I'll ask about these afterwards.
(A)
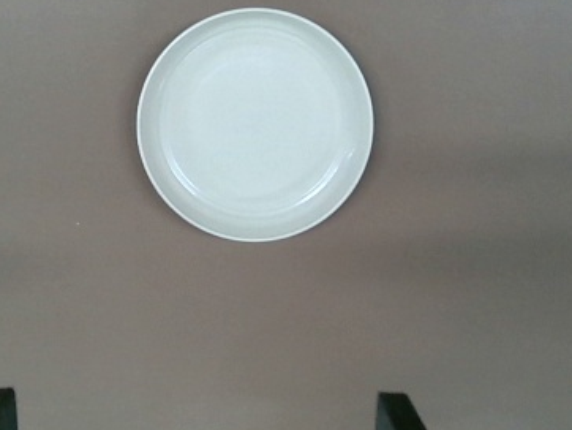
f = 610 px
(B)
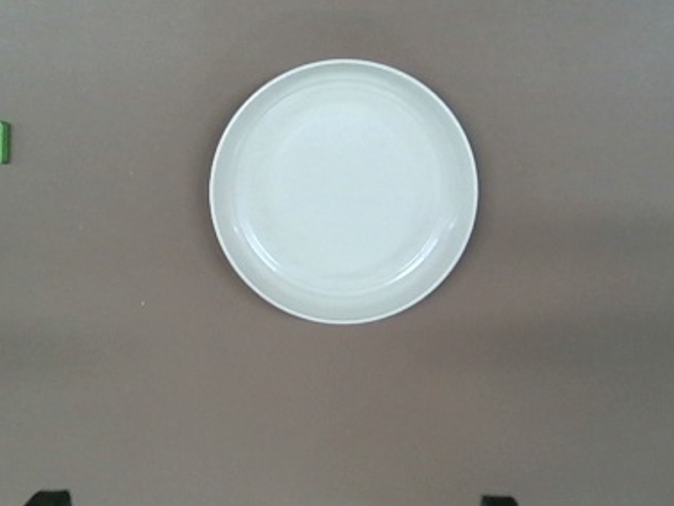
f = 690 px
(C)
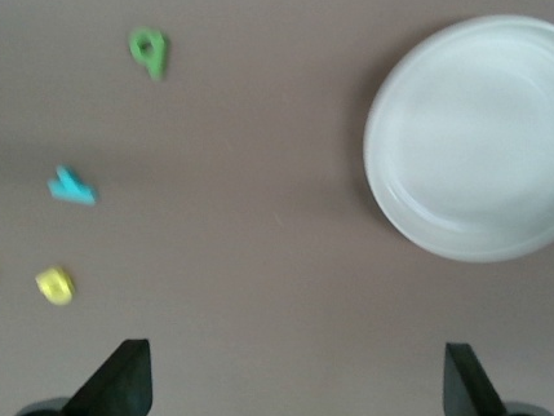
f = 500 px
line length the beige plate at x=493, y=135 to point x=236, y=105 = 20.7 cm.
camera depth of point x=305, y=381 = 51.5 cm.
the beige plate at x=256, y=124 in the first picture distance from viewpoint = 52.8 cm.
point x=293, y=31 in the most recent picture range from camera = 36.7 cm.
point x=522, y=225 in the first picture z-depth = 57.4 cm.
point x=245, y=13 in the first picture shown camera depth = 48.1 cm.
